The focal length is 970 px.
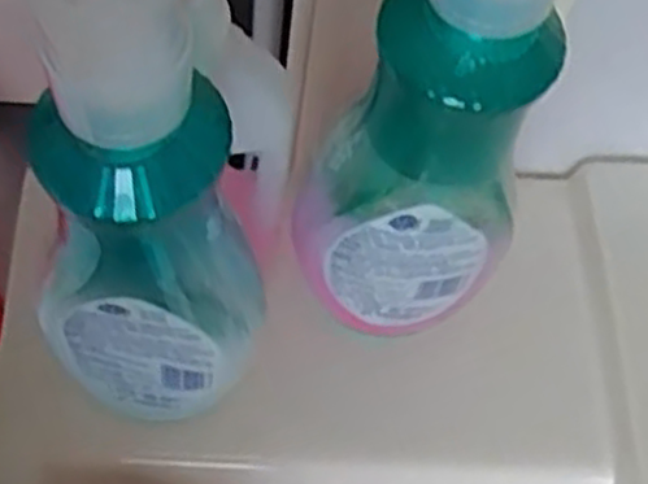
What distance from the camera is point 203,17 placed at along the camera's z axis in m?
0.35

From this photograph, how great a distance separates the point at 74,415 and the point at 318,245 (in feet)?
0.50

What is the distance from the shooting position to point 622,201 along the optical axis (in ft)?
1.85

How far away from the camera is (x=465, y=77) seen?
0.34m

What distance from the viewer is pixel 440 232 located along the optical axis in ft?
1.38

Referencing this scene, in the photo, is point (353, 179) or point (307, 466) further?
point (307, 466)

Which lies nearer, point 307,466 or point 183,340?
point 183,340

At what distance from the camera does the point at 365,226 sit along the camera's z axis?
422 mm

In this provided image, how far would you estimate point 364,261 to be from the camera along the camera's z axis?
447 mm

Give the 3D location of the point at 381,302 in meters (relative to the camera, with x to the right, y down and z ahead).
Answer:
(0.027, 0.029, 0.477)

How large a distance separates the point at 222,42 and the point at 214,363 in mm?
142

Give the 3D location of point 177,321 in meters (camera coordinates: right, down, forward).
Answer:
(-0.058, 0.031, 0.384)

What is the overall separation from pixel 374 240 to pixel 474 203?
1.83 inches

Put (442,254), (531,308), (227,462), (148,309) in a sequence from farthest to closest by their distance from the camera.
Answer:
(531,308), (227,462), (442,254), (148,309)

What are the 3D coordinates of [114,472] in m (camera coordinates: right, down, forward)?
(-0.104, 0.115, 0.480)

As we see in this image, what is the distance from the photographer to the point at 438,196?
1.316 feet

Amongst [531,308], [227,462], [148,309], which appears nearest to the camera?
[148,309]

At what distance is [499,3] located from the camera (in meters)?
0.32

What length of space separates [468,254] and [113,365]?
167mm

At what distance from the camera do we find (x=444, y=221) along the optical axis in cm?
41.3

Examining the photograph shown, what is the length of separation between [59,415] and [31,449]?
21mm

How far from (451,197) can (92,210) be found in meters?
0.16
